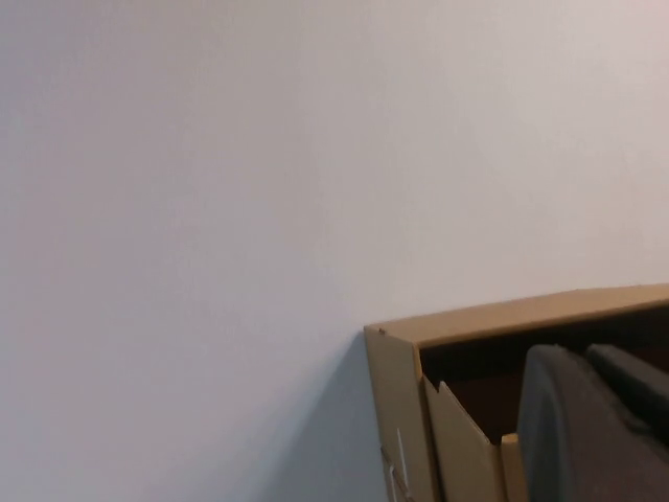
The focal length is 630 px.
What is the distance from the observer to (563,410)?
91 mm

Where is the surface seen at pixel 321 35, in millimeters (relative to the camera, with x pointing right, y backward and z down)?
(-5, -462, -163)

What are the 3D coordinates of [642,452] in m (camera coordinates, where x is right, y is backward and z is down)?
(0.040, -0.080, 0.024)

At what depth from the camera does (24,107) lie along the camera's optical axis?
1.450 ft

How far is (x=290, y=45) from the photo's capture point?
45.9 centimetres

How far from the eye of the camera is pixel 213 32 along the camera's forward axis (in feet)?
1.50

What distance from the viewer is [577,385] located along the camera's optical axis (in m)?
0.10

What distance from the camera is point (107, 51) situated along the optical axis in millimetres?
449

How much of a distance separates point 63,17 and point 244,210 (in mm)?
186

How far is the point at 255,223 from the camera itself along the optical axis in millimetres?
446

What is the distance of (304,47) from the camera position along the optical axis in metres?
0.46

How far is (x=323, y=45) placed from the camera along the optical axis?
46.1 cm

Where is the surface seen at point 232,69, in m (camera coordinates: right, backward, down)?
(-0.068, -0.455, -0.136)
